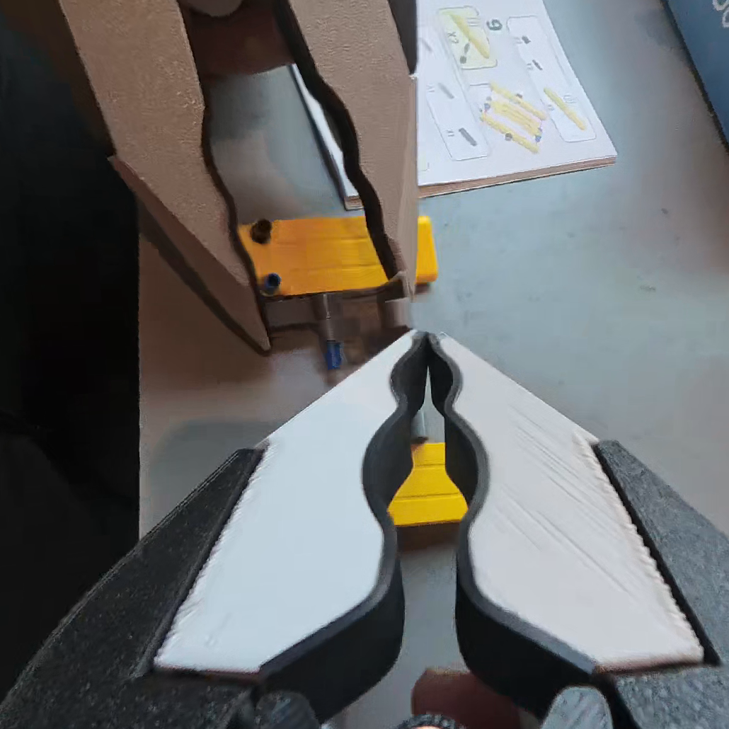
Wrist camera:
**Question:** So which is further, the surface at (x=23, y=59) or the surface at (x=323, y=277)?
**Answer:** the surface at (x=23, y=59)

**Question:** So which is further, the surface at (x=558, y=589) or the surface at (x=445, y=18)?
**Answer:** the surface at (x=445, y=18)

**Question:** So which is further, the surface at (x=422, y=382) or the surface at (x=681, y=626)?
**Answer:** the surface at (x=422, y=382)

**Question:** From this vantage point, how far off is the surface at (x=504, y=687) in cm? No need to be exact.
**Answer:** 7 cm

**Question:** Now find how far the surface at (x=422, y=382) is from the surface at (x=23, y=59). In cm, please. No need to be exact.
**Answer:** 35 cm

